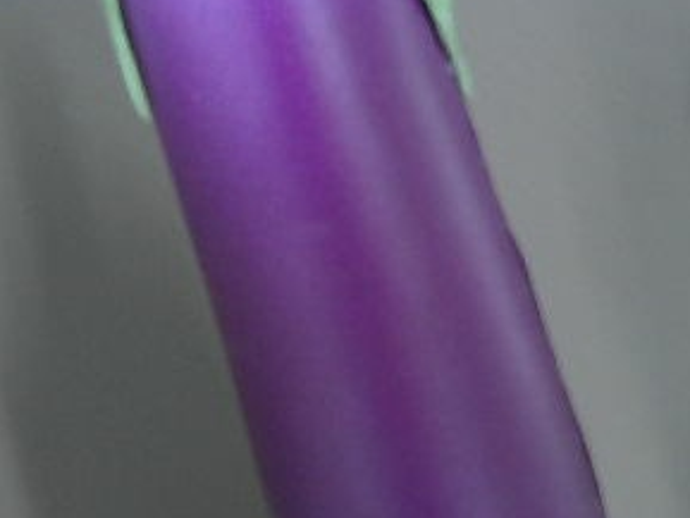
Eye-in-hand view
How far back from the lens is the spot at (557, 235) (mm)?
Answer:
It's about 220 millimetres away.
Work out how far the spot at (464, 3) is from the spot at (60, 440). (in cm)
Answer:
About 11.5 centimetres.
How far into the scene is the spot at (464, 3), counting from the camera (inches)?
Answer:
Depth: 8.6 inches.
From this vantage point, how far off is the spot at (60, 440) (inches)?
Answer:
About 8.4 inches.
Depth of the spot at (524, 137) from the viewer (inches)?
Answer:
Its depth is about 8.7 inches.
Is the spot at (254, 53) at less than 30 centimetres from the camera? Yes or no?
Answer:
yes
